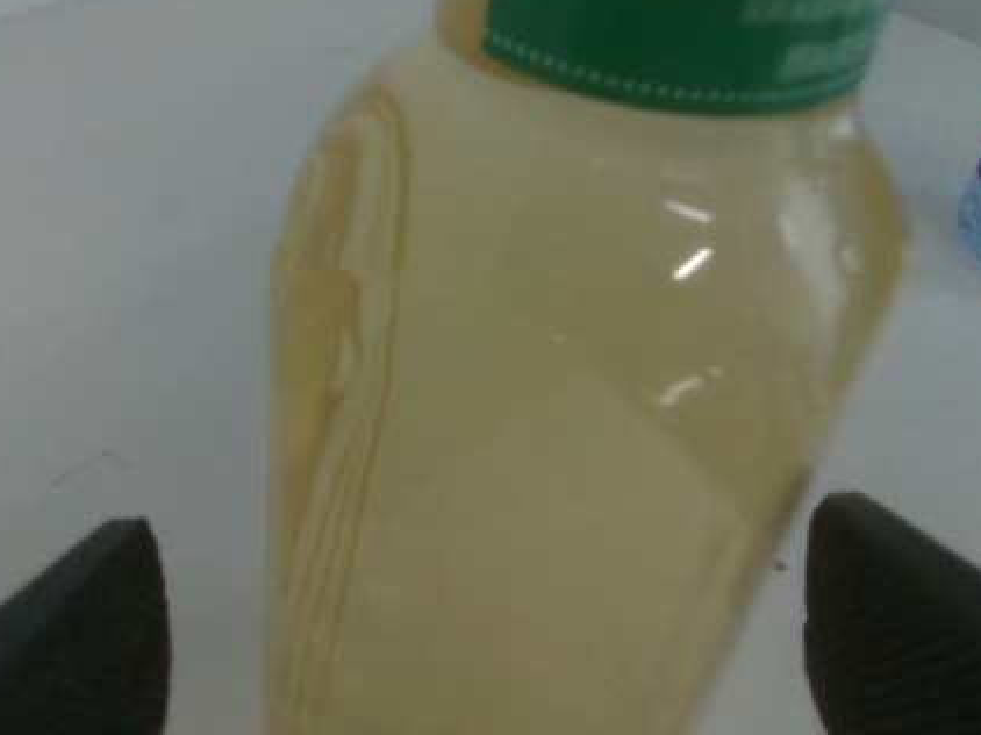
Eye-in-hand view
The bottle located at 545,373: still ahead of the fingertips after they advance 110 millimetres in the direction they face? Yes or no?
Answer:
yes
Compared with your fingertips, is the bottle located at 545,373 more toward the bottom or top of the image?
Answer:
top
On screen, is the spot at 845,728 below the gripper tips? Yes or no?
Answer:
yes
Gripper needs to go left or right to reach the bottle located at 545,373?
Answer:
right
